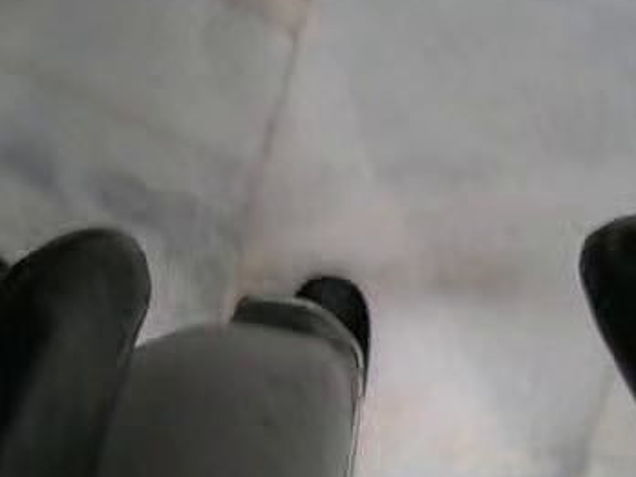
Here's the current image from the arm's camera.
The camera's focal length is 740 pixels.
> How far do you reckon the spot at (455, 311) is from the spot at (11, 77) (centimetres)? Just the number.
38.2
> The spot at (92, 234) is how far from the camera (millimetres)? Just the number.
96
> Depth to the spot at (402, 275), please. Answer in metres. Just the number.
0.572
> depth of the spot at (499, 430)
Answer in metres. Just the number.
0.589
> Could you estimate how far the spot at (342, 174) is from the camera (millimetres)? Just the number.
564
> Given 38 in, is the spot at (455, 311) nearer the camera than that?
Yep
